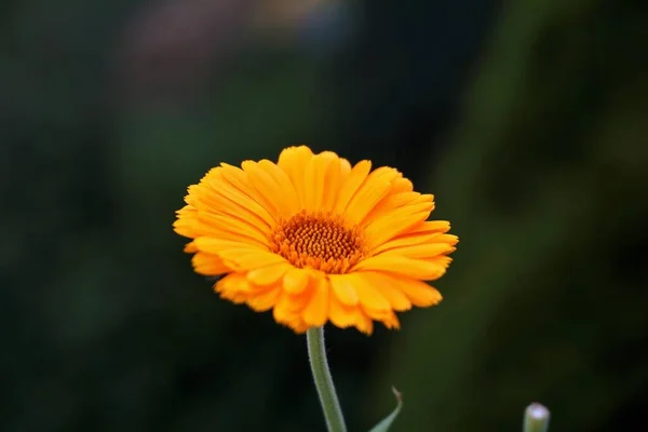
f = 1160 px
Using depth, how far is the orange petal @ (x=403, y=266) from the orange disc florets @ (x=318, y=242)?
Approximately 3.7 centimetres
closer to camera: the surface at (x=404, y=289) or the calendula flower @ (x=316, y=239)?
The surface at (x=404, y=289)
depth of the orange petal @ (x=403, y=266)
Approximately 23.3 centimetres
